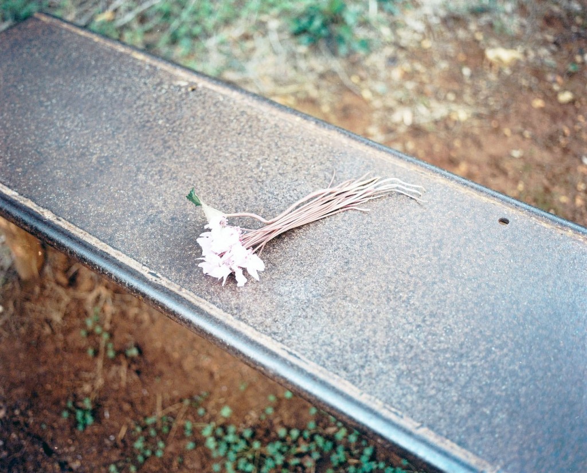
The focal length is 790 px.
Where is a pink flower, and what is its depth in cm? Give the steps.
Pixel: (227, 252)
Endpoints: (204, 227), (257, 280)
Size in pixels = sqrt((257 - 204)**2 + (280 - 227)**2) = 75 px
Actual size ~ 5.1 cm
Depth = focal length * actual size / size in pixels = 790 * 5.1 / 75 = 53.7 cm
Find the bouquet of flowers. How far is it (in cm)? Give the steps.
Pixel: (304, 212)
Endpoints: (202, 253), (420, 187)
Size in pixels = sqrt((420 - 202)**2 + (253 - 187)**2) = 228 px
Actual size ~ 16.4 cm
Depth = focal length * actual size / size in pixels = 790 * 16.4 / 228 = 56.8 cm
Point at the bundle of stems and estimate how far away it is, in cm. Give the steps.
Pixel: (325, 206)
Endpoints: (243, 234), (421, 187)
Size in pixels = sqrt((421 - 243)**2 + (234 - 187)**2) = 184 px
Actual size ~ 13.9 cm
Depth = focal length * actual size / size in pixels = 790 * 13.9 / 184 = 59.7 cm
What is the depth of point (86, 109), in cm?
66.8
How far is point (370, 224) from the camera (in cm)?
59.0
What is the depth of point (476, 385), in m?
0.511
